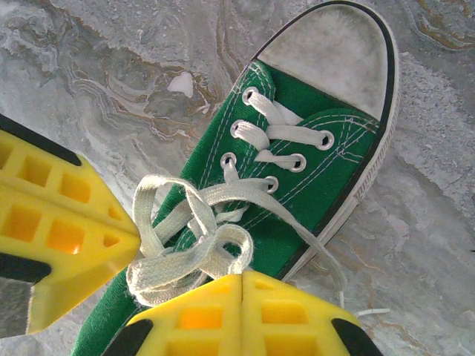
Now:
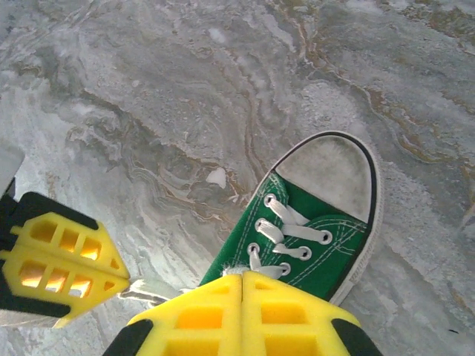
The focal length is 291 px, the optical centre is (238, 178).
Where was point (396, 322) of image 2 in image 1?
[407, 246]
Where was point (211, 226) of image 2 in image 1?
[176, 145]
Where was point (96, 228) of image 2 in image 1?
moved
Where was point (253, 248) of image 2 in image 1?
[228, 160]
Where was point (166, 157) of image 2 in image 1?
[116, 63]
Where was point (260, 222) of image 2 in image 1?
[238, 124]
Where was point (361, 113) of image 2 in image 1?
out of view
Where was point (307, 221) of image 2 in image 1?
[301, 120]
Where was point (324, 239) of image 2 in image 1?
[324, 142]
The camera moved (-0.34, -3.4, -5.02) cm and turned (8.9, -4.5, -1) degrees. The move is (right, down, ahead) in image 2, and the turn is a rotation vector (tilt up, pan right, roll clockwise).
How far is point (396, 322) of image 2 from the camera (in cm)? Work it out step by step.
Same point in image 1: (407, 246)
Lens distortion: small
With the camera's turn undone = (407, 246) rotated by (-8.9, 4.5, 1) degrees = (448, 305)
Shift in x = 448 - 396 = 52 px
Pixels from centre = 448 - 238 = 210 px
Depth = (focal length * move right - pixels from centre * move ahead) / shift = (291 * (-0.34) - 210 * (-5.02)) / 52 = (-98.94 - (-1054.2)) / 52 = 955.26 / 52 = 18.4 cm
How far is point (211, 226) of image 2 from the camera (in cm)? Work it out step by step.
Same point in image 1: (176, 145)
Lens distortion: small
With the camera's turn undone = (176, 145) rotated by (-8.9, 4.5, 1) degrees = (200, 190)
Shift in y = 190 - 226 = -36 px
Pixels from centre = 190 - 178 = 12 px
Depth = (focal length * move down - pixels from centre * move ahead) / shift = (291 * (-3.4) - 12 * (-5.02)) / (-36) = (-989.4 - (-60.24)) / (-36) = -929.16 / (-36) = 25.8 cm
